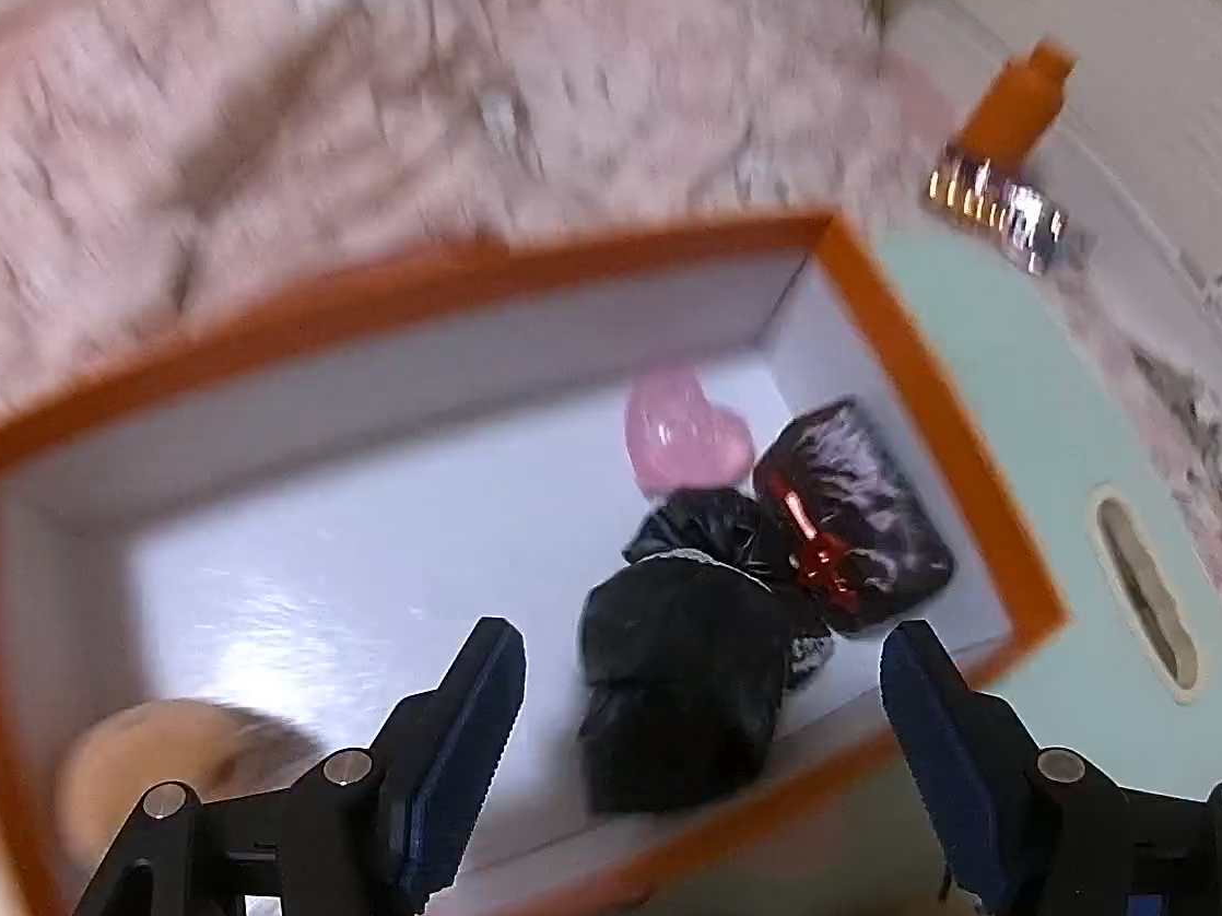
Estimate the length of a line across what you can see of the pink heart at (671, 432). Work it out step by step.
Physical span ~ 3.8 cm
Edge pixels: (624, 440), (745, 421)
Span in pixels = sqrt((745 - 624)**2 + (440 - 421)**2) = 122 px
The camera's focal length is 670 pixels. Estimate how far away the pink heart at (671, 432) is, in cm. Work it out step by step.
Depth = focal length * physical span / span in pixels = 670 * 3.8 / 122 = 20.9 cm
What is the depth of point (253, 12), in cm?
30.1
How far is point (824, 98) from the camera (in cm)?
55.3
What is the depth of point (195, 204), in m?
0.301
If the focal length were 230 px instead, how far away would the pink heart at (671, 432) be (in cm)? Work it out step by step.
Depth = focal length * physical span / span in pixels = 230 * 3.8 / 122 = 7.2 cm
